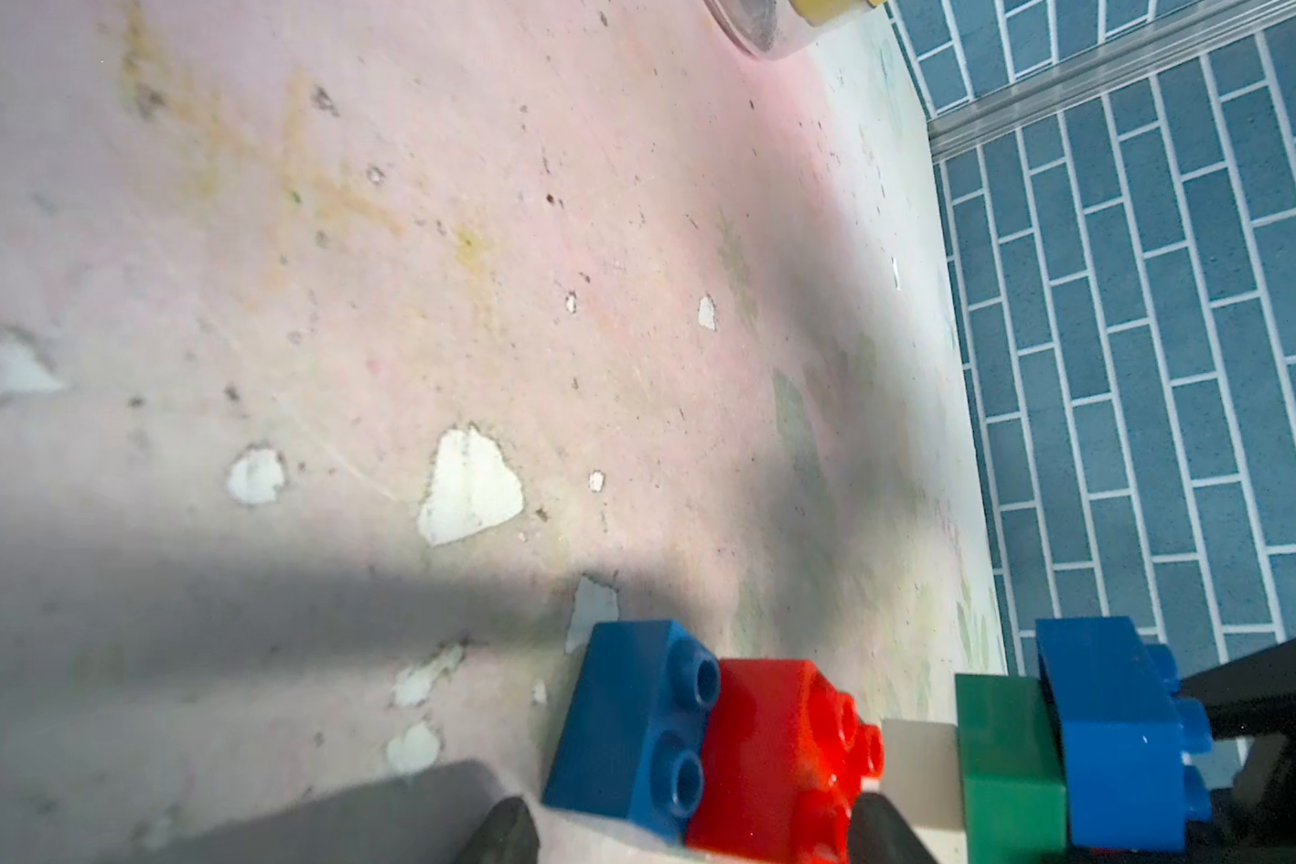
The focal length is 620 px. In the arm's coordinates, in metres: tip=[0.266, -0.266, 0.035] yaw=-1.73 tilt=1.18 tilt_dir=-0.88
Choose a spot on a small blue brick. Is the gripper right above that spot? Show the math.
Small blue brick: pixel (626, 771)
Where the gripper would land: (688, 803)
Error right in the picture ≈ -0.007 m
Error up in the picture ≈ 0.005 m
Picture right, in the arm's axes = (cos(yaw), sin(yaw)) = (cos(-1.73), sin(-1.73)) = (-0.159, -0.987)
Picture up, in the arm's axes = (-sin(yaw), cos(yaw)) = (0.987, -0.159)
Move = error right · picture right + error up · picture up = -0.007 · (-0.159, -0.987) + 0.005 · (0.987, -0.159) = (0.006, 0.006) m
Target = tip + move = (0.266, -0.266) + (0.006, 0.006) = (0.272, -0.260) m
Length of the move = √(0.006² + 0.006²) = 0.008 m
Lined up (within 0.02 m)? 0.008 < 0.02, so yes
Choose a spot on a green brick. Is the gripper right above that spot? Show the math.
Green brick: pixel (1011, 767)
Where the gripper would land: (688, 803)
Error right in the picture ≈ 0.066 m
Error up in the picture ≈ -0.001 m
Picture right, in the arm's axes = (cos(yaw), sin(yaw)) = (cos(-1.73), sin(-1.73)) = (-0.159, -0.987)
Picture up, in the arm's axes = (-sin(yaw), cos(yaw)) = (0.987, -0.159)
Move = error right · picture right + error up · picture up = 0.066 · (-0.159, -0.987) + (-0.001) · (0.987, -0.159) = (-0.011, -0.065) m
Target = tip + move = (0.266, -0.266) + (-0.011, -0.065) = (0.255, -0.331) m
Length of the move = √((-0.011)² + (-0.065)²) = 0.066 m
Lined up (within 0.02 m)? 0.066 ≥ 0.02, so no
